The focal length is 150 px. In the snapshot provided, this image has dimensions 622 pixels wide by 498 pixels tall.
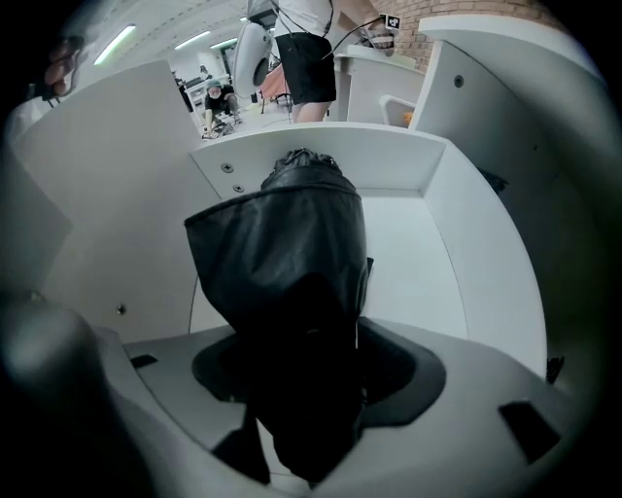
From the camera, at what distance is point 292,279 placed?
6.6cm

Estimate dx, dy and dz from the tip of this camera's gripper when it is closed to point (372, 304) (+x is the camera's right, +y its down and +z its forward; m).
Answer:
(0.057, -0.003, 0.010)

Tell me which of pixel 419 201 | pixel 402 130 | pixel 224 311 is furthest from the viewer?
pixel 419 201

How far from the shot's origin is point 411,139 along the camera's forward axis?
110mm

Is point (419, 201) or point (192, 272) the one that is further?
point (419, 201)

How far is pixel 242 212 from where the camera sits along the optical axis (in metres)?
0.066

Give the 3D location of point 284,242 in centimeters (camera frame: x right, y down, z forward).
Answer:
(-1.4, -0.2, 7.0)

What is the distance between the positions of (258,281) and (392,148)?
0.163m

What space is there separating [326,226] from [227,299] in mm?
61

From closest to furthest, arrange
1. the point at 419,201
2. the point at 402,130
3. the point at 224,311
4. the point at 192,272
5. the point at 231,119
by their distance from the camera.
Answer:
1. the point at 224,311
2. the point at 402,130
3. the point at 192,272
4. the point at 419,201
5. the point at 231,119

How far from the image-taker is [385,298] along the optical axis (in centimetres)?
11.7

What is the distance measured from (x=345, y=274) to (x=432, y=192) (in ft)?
0.538

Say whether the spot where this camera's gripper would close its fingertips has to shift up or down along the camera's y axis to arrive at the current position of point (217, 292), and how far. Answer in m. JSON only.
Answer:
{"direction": "up", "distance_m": 0.032}

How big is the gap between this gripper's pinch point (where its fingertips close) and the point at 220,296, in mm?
66

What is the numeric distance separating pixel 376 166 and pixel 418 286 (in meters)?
0.128

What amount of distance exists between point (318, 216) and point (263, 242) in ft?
0.104

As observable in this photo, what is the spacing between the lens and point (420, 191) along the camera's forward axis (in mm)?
163

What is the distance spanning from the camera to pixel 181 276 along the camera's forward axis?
11.4 cm

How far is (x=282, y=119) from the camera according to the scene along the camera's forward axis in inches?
60.96

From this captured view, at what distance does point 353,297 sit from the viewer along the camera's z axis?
0.083 meters

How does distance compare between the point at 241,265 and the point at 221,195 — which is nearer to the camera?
the point at 241,265

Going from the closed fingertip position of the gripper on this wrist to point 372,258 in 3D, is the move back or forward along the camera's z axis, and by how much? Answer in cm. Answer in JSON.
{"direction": "forward", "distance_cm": 2.7}

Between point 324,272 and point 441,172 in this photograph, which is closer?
point 324,272

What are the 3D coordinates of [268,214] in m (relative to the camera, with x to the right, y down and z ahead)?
(-0.022, -0.016, 0.070)

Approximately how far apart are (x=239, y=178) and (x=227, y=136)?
0.156 ft

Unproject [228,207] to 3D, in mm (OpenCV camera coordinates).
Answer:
(-41, -18, 64)

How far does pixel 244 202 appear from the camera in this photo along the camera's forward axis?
6.8 centimetres
